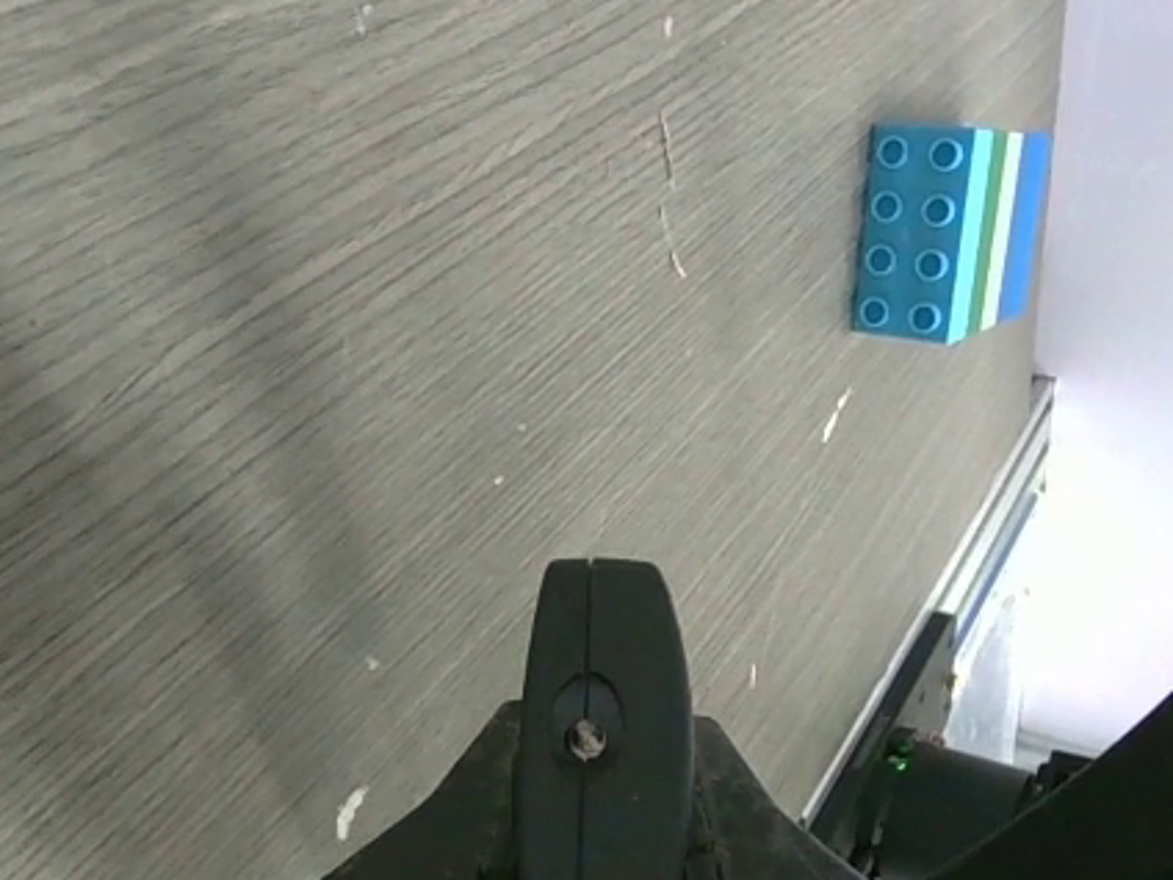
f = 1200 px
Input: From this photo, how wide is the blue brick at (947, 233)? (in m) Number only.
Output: 0.04
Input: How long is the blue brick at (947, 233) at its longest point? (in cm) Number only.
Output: 6
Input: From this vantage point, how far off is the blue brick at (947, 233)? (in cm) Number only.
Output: 36
